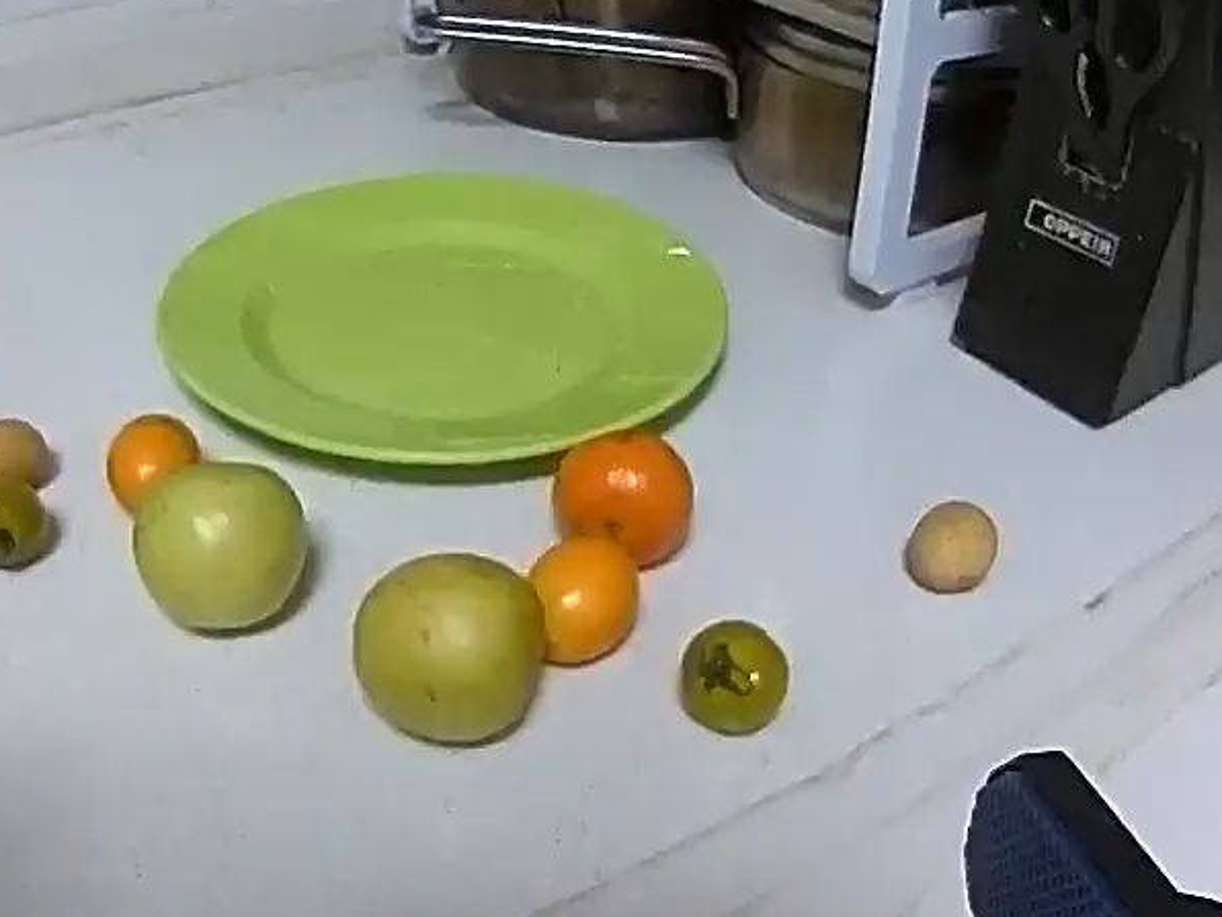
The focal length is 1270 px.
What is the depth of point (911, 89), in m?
0.458
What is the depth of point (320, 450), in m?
0.407
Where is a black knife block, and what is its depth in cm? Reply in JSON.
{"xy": [1130, 280], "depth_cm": 41.6}
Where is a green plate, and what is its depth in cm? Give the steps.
Location: (402, 316)
Edges: (158, 321), (724, 321)
Size in the image = 724 − 158 = 566 px
Real size ≈ 21.6 cm
Depth = focal length × real size / size in the image = 1270 × 21.6 / 566 = 48.5 cm
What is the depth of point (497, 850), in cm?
29.4
